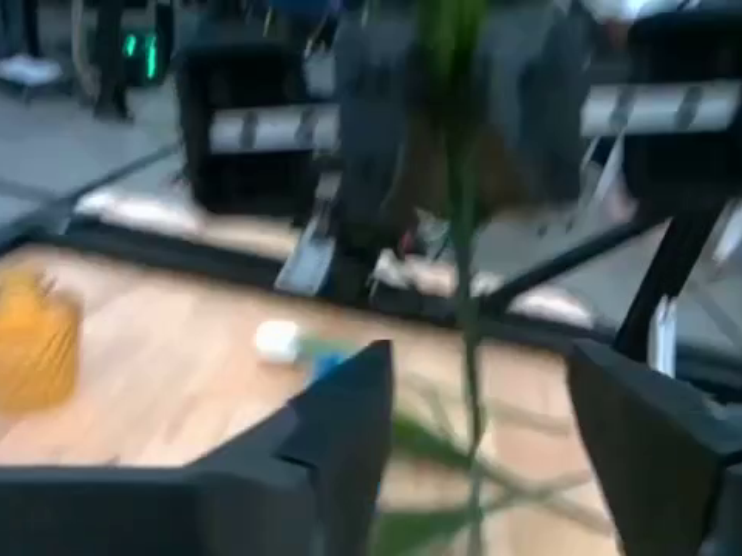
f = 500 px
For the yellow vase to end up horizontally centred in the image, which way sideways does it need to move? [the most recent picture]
right
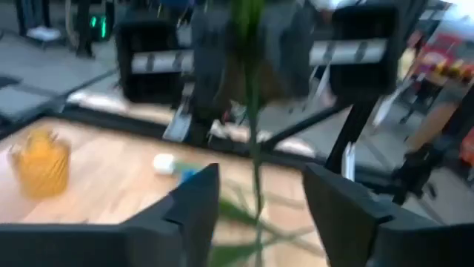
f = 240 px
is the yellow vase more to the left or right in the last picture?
left
